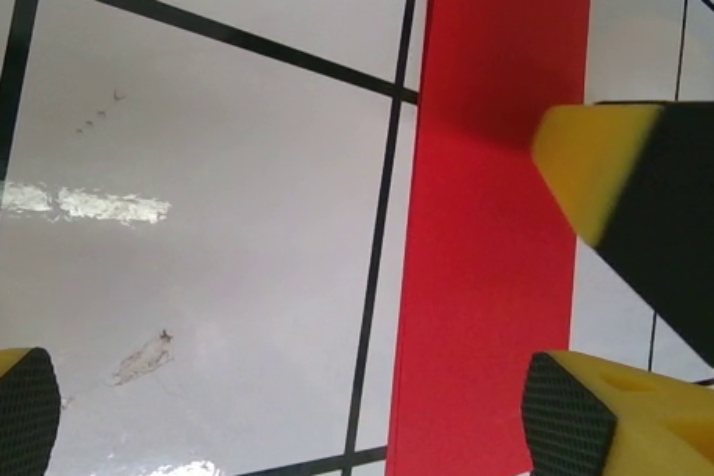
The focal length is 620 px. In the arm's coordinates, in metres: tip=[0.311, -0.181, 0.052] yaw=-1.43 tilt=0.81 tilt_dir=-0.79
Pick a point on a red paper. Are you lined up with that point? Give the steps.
Red paper: at (491, 244)
Spot straight below the gripper: (153, 317)
Offset right in the image ≈ 0.121 m
Offset up in the image ≈ 0.002 m
Image right, in the arm's axes = (cos(yaw), sin(yaw)) = (cos(-1.43), sin(-1.43)) = (0.140, -0.990)
Image up, in the arm's axes = (-sin(yaw), cos(yaw)) = (0.990, 0.140)
Move = offset right * image right + offset up * image up = 0.121 * (0.140, -0.990) + 0.002 * (0.990, 0.140) = (0.019, -0.120) m
Target = tip + move = (0.311, -0.181) + (0.019, -0.120) = (0.330, -0.301) m
Length of the move = sqrt(0.019^2 + (-0.120)^2) = 0.121 m
Lined up (within 0.02 m)? 0.121 >= 0.02, so no
